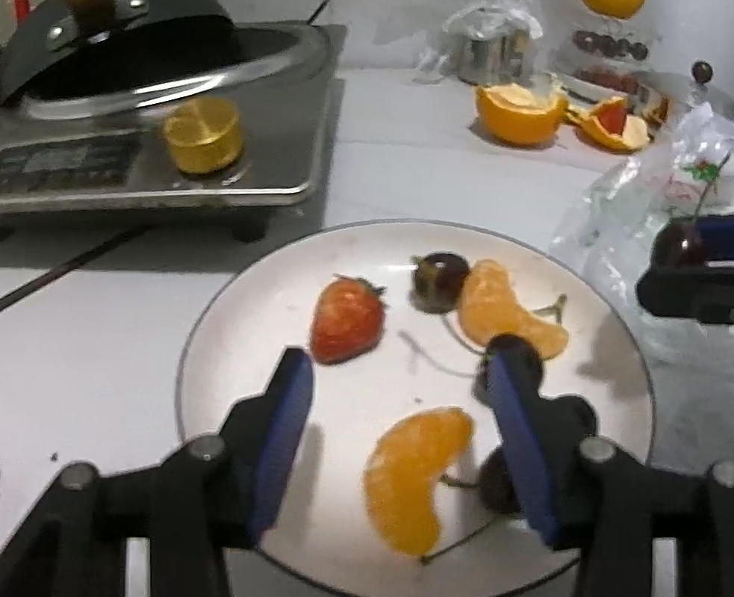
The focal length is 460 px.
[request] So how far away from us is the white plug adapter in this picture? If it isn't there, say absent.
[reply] absent
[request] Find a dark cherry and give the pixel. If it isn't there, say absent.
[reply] (680, 243)
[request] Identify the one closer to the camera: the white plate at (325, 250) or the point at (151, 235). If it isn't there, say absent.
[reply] The white plate at (325, 250)
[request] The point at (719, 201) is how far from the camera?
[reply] 284 mm
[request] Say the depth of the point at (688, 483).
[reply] 67 mm
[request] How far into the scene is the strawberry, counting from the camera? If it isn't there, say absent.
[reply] 189 mm
